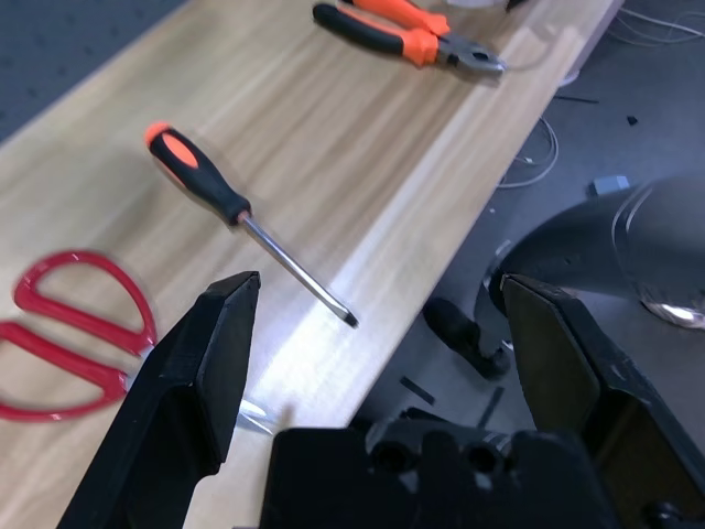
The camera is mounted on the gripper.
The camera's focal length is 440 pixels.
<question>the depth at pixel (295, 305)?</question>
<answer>25.1 cm</answer>
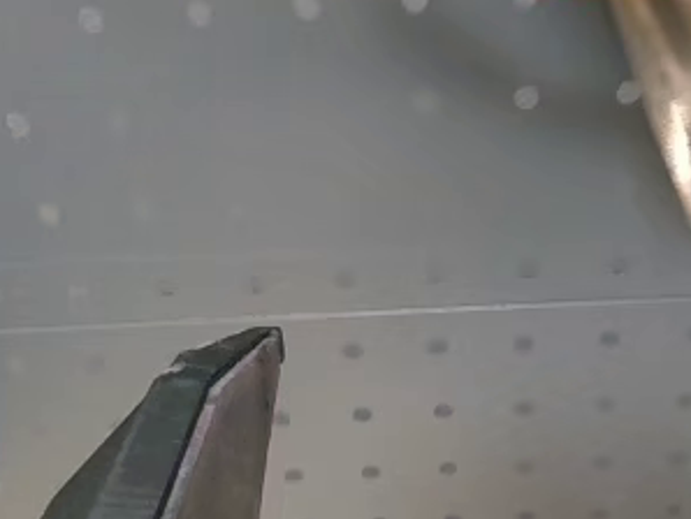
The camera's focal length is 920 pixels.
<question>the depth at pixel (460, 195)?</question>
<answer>21.9 cm</answer>
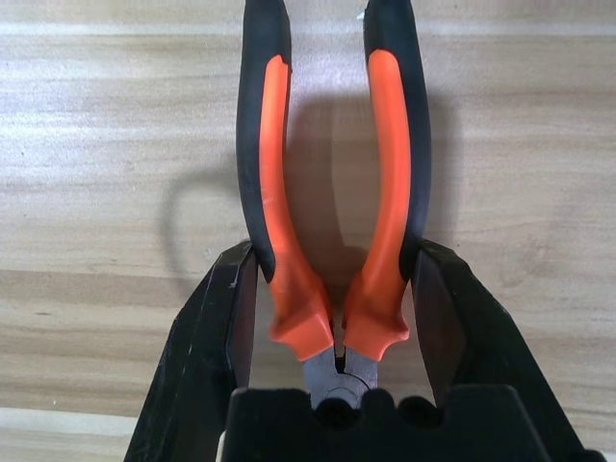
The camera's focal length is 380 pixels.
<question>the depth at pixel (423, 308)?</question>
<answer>10.6 cm</answer>
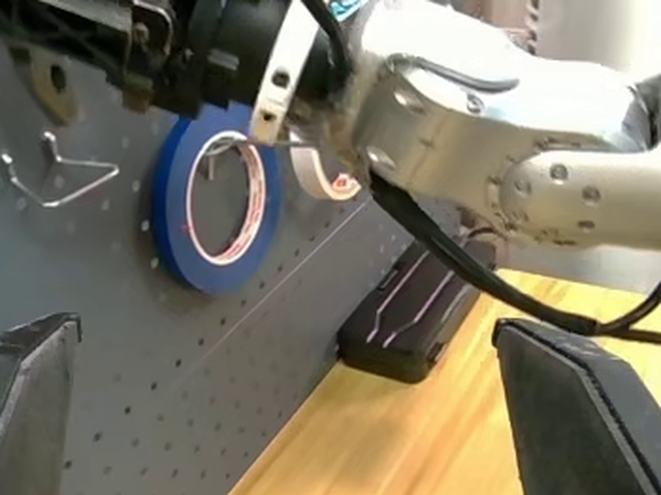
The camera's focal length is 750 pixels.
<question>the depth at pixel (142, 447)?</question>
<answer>42.8 cm</answer>
